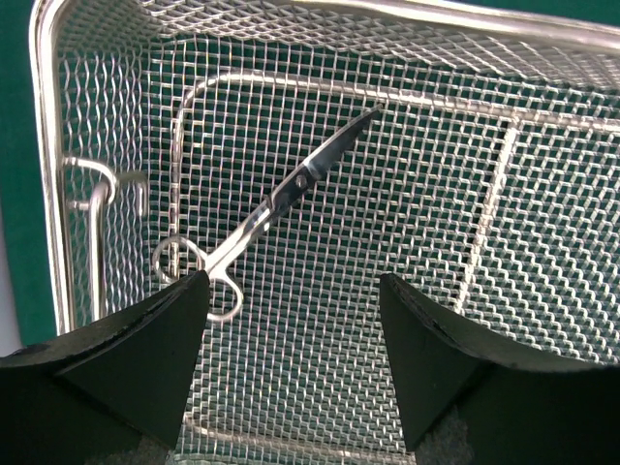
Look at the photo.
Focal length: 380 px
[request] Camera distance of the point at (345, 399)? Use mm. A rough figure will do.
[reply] It's about 224 millimeters away.
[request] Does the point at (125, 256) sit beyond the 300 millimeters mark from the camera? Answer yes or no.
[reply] no
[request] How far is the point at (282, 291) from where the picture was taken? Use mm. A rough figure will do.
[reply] That's 203 millimeters.
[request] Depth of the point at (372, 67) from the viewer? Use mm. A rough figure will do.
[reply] Roughly 164 millimeters from the viewpoint.
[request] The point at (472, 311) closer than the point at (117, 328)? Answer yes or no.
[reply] no
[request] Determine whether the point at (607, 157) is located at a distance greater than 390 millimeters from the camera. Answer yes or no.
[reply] no
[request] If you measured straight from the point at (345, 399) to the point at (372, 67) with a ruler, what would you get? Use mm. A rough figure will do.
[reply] It's about 180 millimeters.
